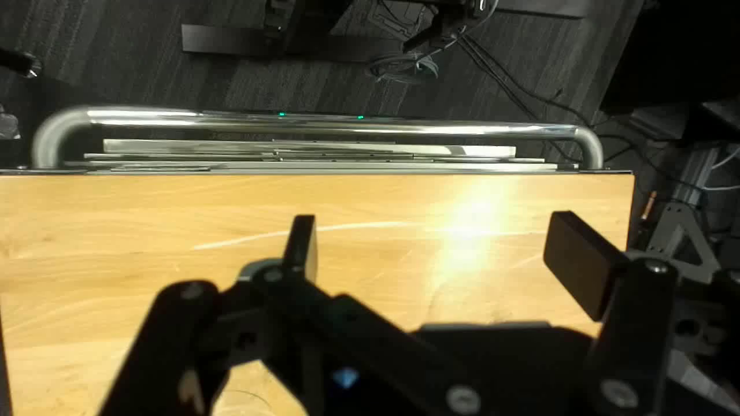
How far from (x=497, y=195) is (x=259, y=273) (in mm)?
411

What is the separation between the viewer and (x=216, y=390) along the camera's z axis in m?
0.099

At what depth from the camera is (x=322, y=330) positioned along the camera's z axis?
0.086 meters

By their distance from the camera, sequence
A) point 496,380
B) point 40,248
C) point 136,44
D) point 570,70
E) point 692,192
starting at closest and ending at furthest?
1. point 496,380
2. point 40,248
3. point 136,44
4. point 570,70
5. point 692,192

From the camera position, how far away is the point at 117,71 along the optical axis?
964 millimetres

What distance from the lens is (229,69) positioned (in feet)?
3.346

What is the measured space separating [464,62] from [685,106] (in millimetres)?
776

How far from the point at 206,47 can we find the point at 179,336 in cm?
101.9

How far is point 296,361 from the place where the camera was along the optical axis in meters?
0.101

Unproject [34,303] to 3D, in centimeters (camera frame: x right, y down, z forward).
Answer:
(-30.2, 8.5, 38.0)

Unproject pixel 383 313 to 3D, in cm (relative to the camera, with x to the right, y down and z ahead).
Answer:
(1.3, 11.4, 46.4)

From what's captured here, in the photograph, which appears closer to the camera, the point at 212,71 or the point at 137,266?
the point at 137,266

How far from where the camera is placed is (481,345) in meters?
0.089

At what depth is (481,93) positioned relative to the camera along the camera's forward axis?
1.180 metres

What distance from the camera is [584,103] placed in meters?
1.285

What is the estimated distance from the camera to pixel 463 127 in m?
0.481

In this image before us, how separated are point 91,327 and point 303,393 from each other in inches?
15.24

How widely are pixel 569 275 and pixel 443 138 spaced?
389mm

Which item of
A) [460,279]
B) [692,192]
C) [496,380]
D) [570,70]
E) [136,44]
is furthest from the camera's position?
[692,192]

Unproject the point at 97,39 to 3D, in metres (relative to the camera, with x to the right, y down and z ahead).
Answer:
(-0.609, -0.378, 0.944)

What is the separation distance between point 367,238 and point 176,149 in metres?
0.225

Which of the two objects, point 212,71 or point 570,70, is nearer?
point 212,71

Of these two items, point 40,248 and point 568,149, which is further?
point 568,149
